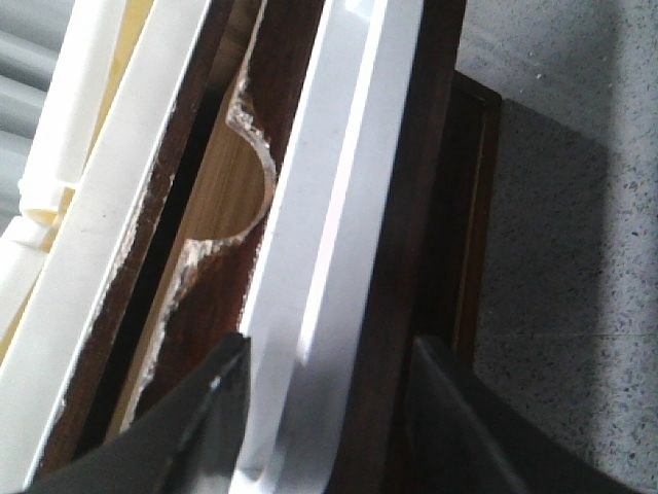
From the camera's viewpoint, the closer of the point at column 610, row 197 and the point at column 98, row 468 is the point at column 98, row 468.
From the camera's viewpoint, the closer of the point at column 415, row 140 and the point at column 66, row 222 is the point at column 415, row 140.
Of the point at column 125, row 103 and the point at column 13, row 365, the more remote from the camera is the point at column 125, row 103.
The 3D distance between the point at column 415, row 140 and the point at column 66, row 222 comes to 17.0 cm.
